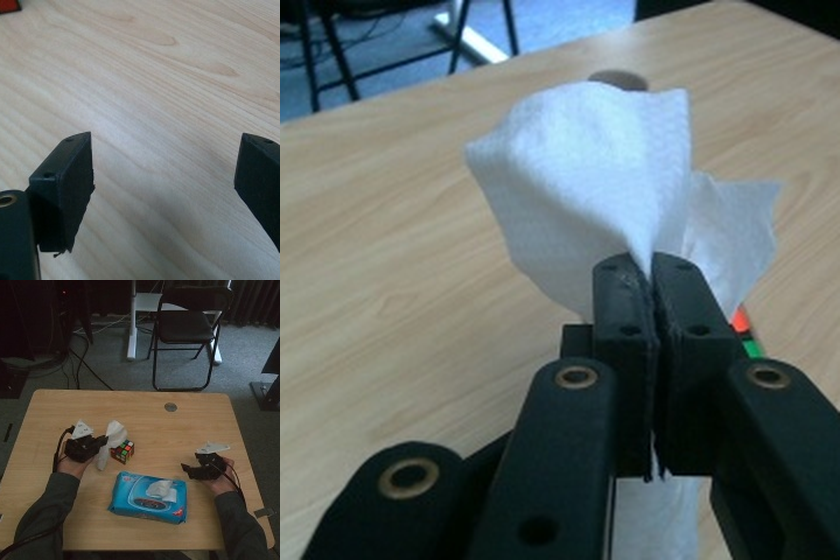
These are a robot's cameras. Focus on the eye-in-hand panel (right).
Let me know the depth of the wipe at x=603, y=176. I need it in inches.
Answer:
4.4 in
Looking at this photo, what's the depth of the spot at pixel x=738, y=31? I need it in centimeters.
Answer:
49.0 cm
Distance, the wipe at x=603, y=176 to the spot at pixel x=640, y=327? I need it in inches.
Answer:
1.8 in
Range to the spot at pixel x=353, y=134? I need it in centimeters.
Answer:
35.1 cm
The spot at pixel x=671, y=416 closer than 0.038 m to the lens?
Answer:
no
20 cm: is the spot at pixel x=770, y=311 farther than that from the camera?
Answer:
yes
